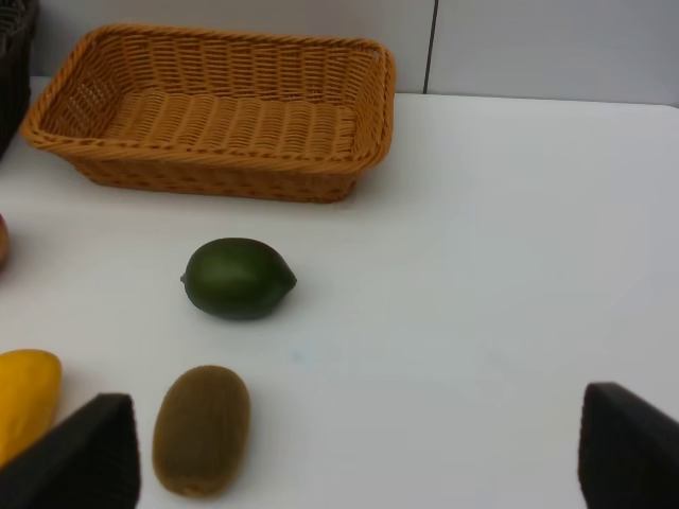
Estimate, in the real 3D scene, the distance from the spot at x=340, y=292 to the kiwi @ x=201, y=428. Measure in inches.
6.6 inches

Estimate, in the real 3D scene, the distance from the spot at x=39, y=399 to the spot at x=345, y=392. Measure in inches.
7.4 inches

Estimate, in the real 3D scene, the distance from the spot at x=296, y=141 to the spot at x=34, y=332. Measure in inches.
11.1 inches

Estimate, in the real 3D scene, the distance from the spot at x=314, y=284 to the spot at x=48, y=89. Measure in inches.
11.4 inches

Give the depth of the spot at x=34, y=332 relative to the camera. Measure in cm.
46.7 centimetres

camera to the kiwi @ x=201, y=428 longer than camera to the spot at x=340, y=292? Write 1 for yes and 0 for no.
0

